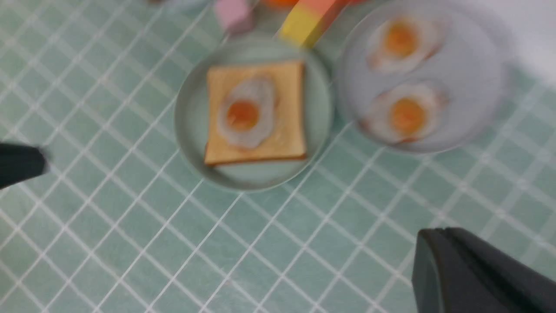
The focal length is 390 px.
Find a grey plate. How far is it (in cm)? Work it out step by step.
Location: (466, 68)
Endpoints: (337, 67), (505, 84)
Size in the image = √((505 - 337)² + (84 - 67)²) = 169 px
Physical size ≈ 18.4 cm
Distance from the camera = focal length · physical size / size in the image = 390 · 18.4 / 169 = 42.5 cm
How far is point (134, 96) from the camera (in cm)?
50.3
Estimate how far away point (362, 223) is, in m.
0.437
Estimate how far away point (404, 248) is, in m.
0.426
